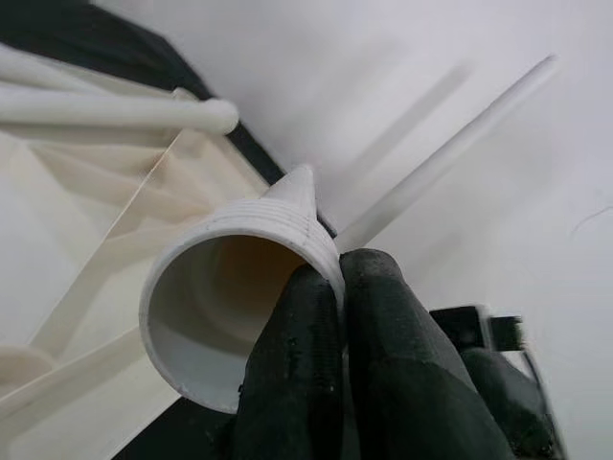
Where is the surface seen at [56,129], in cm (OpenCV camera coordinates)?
(-19.6, -7.8, 29.5)

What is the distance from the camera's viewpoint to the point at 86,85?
334 millimetres

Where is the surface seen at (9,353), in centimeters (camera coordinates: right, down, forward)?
(-13.4, 5.3, 17.1)

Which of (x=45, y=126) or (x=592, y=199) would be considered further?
(x=592, y=199)

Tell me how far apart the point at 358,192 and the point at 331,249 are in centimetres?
67.9

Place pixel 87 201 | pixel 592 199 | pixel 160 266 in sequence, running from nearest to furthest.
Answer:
pixel 160 266, pixel 87 201, pixel 592 199

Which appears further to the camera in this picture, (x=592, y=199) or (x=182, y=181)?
(x=592, y=199)

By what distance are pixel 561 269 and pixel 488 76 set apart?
35.2 centimetres

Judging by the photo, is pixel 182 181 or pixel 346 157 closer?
pixel 182 181

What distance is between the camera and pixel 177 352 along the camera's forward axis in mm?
91

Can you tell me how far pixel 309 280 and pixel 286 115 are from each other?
2.408 ft

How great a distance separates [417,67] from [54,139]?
0.576 meters

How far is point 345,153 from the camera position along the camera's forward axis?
751mm

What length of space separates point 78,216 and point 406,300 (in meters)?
0.251

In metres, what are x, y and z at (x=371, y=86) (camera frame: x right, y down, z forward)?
(0.105, -0.262, 0.705)

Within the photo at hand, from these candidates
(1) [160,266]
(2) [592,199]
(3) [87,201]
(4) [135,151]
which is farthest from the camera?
(2) [592,199]

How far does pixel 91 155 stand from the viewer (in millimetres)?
295

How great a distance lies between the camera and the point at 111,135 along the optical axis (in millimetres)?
344

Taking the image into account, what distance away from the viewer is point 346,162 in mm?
755

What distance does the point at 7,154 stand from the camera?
0.247m

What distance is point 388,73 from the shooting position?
690 millimetres

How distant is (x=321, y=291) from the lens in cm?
7.5

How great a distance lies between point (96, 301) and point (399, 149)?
0.603 m
